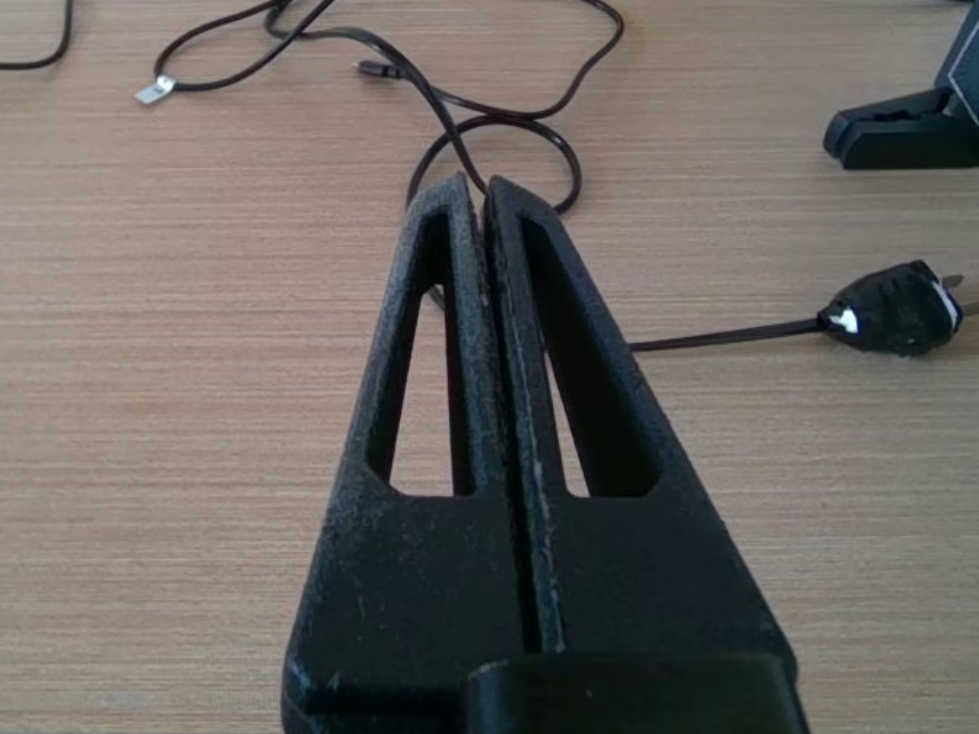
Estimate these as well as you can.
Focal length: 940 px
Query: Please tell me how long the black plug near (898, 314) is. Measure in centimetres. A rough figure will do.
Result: ~5 cm
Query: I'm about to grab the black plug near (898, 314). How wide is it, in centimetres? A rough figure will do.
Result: ~3 cm
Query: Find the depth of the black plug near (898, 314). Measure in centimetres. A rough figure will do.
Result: ~32 cm
